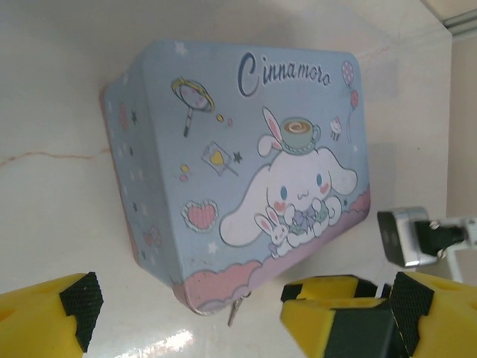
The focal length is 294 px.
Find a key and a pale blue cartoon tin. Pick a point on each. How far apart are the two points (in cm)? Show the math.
Key: at (235, 312), depth ≈ 24.5 cm
Pale blue cartoon tin: at (238, 149), depth ≈ 14.6 cm
Difference across the image ≈ 12.6 cm
Depth difference = 24.5 - 14.6 = 9.9 cm
Total distance = √(difference across the image² + depth difference²) = √(12.6² + 9.9²) = 16.0 cm
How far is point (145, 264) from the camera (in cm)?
17.3
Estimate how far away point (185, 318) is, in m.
0.216
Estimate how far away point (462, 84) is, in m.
0.602
